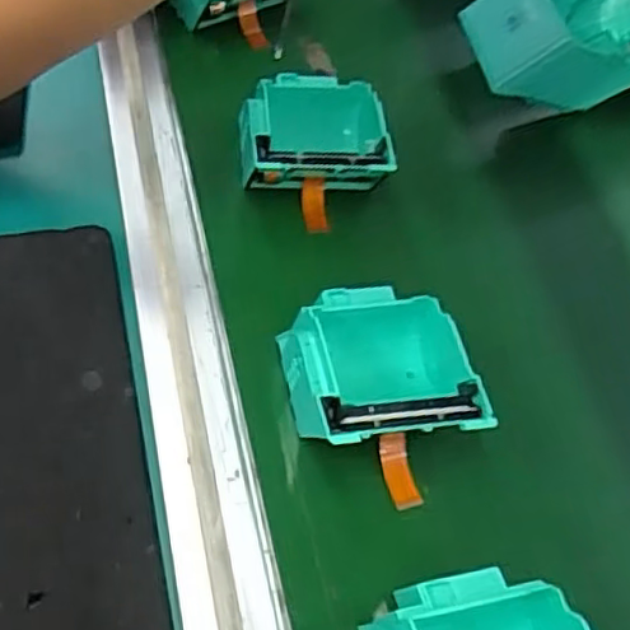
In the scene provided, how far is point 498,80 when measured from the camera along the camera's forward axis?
1.613 ft

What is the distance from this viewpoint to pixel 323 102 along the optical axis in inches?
17.64

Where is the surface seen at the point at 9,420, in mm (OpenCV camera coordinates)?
(-135, 47, 316)

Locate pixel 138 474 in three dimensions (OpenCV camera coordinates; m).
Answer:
(-0.076, 0.068, 0.316)

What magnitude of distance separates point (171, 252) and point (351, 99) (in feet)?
0.456

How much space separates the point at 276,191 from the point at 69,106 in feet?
0.410

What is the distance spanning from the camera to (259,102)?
0.428 m

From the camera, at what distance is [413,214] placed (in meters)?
0.462

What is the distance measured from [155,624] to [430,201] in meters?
0.289

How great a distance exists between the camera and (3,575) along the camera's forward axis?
282 millimetres

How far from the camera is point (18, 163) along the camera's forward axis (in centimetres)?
41.1

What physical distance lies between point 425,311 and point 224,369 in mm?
97

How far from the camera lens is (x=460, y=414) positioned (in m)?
0.345

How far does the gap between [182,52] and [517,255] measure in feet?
0.796

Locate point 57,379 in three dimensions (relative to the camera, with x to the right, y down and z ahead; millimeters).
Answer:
(-118, 30, 333)

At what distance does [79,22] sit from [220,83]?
170mm

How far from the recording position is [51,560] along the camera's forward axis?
0.949ft

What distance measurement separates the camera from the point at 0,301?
350 millimetres
